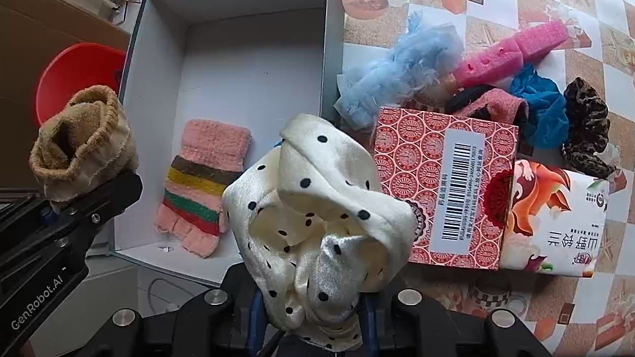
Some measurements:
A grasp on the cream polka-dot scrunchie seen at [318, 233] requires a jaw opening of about 5 cm.
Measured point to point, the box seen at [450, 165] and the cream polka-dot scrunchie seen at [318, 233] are 9 cm apart.
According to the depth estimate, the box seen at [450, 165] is 14 cm from the camera.
